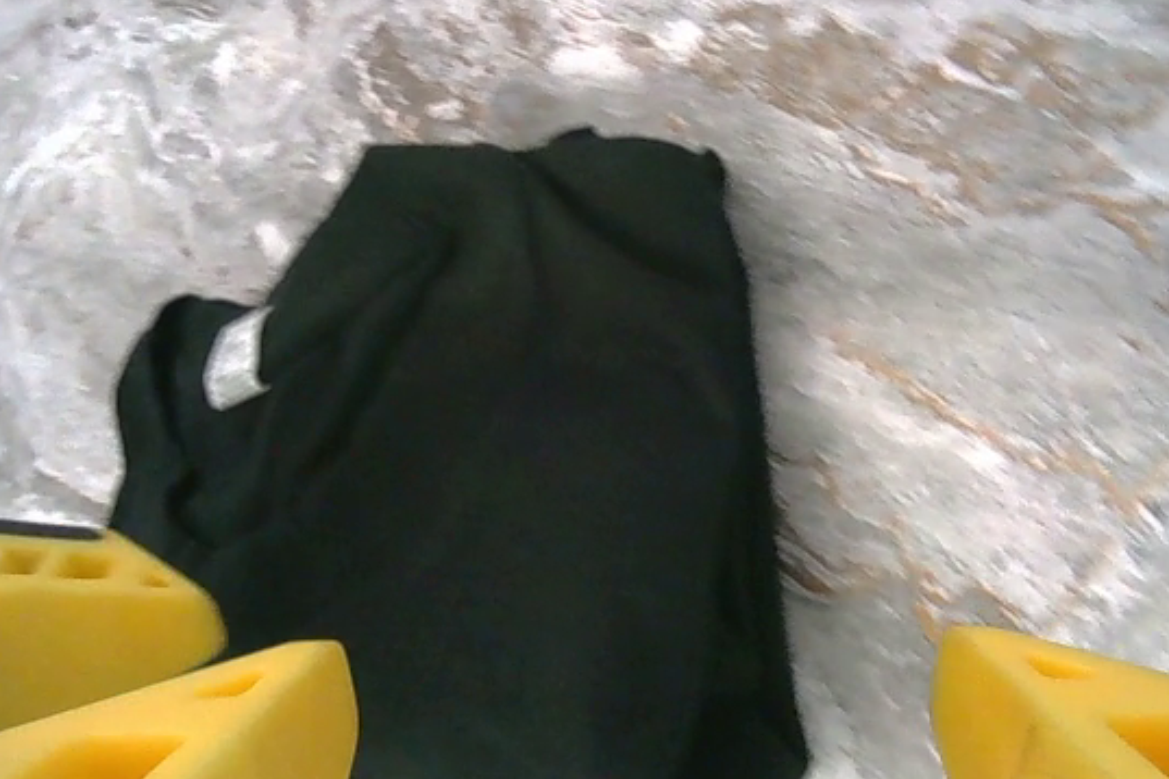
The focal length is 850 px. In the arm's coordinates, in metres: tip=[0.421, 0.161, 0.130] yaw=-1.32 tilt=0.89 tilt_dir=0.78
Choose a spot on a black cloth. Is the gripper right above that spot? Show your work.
Black cloth: pixel (490, 481)
Going straight down, the gripper lands at: (915, 639)
Offset right in the image ≈ -0.094 m
Offset up in the image ≈ 0.040 m
Image right, in the arm's axes = (cos(yaw), sin(yaw)) = (cos(-1.32), sin(-1.32)) = (0.248, -0.969)
Image up, in the arm's axes = (-sin(yaw), cos(yaw)) = (0.969, 0.248)
Move = offset right * image right + offset up * image up = -0.094 * (0.248, -0.969) + 0.040 * (0.969, 0.248) = (0.015, 0.101) m
Goal = tip + move = (0.421, 0.161) + (0.015, 0.101) = (0.436, 0.262) m
Distance to move = sqrt(0.015^2 + 0.101^2) = 0.102 m
Lined up (within 0.02 m)? 0.102 >= 0.02, so no
